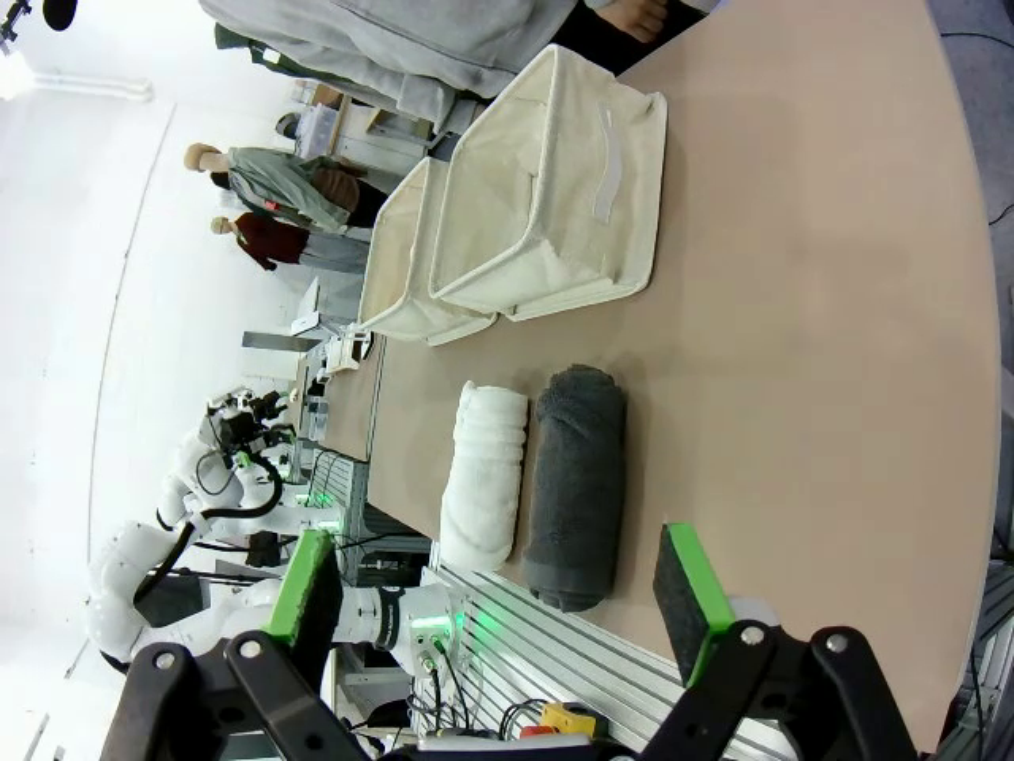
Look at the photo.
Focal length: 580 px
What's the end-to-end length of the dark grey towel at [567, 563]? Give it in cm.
21.4 centimetres.
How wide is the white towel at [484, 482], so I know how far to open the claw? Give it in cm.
7.9 centimetres, roughly.
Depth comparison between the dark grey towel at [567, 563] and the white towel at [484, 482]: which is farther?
Farther: the white towel
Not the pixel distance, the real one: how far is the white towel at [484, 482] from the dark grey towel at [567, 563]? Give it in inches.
Best guess: 7.3 inches.
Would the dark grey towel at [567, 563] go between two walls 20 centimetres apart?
Yes.
